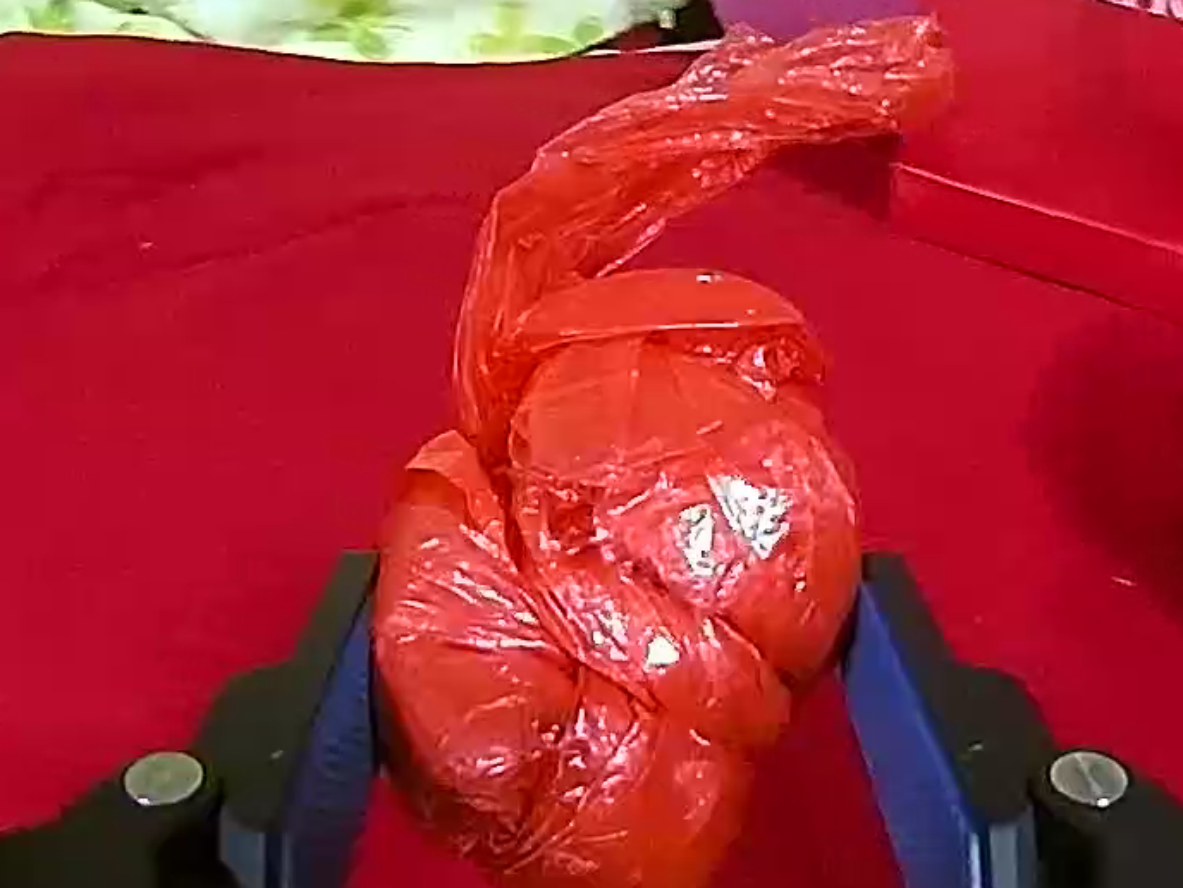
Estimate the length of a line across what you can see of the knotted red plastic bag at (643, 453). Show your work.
Actual size: about 4.4 cm
Edge pixels: (460, 418), (853, 494)
Size in the image = sqrt((853 - 460)^2 + (494 - 418)^2) = 400 px
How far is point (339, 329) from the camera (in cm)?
54.2
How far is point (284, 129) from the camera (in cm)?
73.0
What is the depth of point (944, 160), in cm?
55.5
